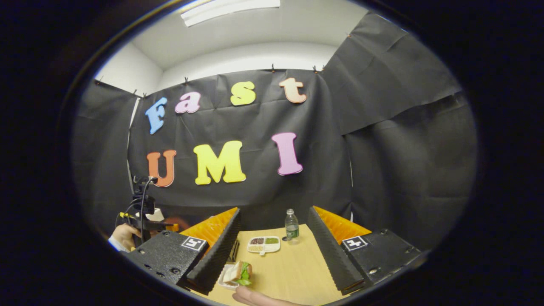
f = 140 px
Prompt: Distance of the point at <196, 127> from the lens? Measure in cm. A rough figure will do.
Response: 85

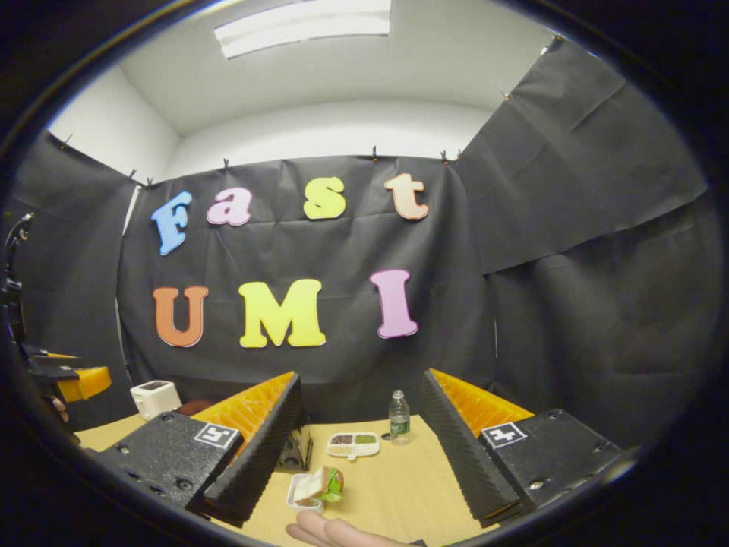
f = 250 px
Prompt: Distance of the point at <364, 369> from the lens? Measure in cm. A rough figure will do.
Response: 88

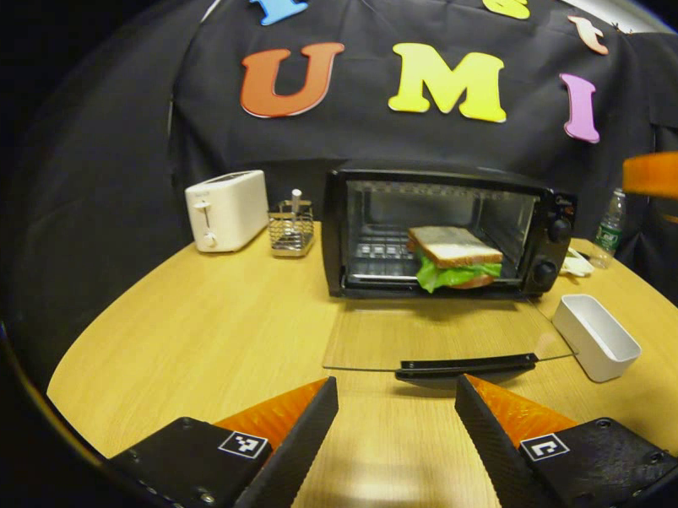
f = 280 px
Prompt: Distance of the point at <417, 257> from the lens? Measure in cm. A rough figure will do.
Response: 36

